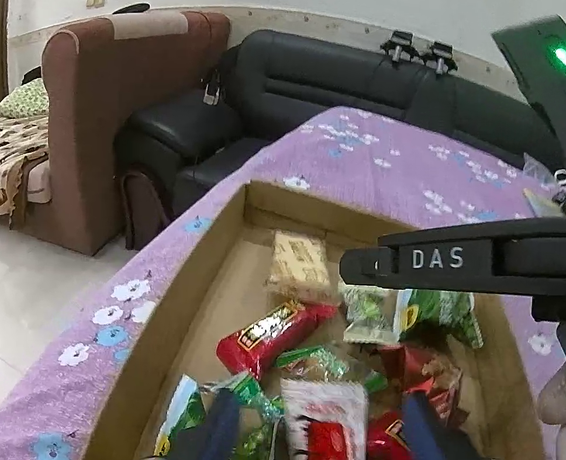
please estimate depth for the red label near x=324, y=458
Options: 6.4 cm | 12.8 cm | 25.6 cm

12.8 cm

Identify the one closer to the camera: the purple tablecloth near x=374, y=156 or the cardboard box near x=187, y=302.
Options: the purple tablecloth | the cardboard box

the cardboard box

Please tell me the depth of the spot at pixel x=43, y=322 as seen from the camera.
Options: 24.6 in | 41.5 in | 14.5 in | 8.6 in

41.5 in

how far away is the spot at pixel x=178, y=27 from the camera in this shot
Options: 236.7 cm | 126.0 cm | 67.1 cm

126.0 cm

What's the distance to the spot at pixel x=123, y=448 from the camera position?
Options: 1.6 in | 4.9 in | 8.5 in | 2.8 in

4.9 in

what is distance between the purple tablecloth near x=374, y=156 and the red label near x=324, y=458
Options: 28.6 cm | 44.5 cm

44.5 cm

